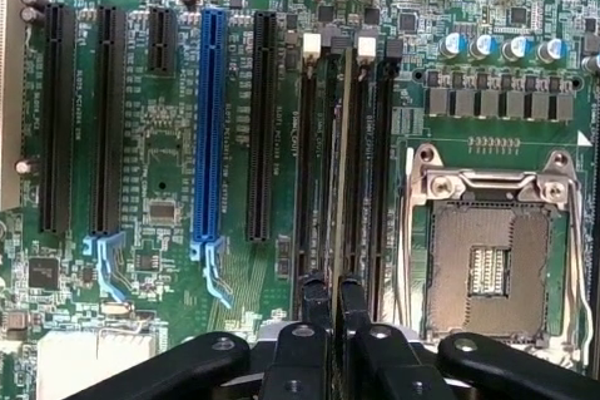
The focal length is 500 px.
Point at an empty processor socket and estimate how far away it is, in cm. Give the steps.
Location: (491, 250)
Endpoints: (401, 247), (581, 255)
Span in the image = sqrt((581 - 401)^2 + (255 - 247)^2) = 180 px
Actual span: about 7.4 cm
Depth = focal length * actual span / span in the image = 500 * 7.4 / 180 = 20.6 cm
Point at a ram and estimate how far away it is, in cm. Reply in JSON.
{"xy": [340, 173], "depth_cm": 19.2}
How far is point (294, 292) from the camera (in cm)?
20.0
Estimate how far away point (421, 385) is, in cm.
8.6
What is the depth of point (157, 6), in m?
0.198
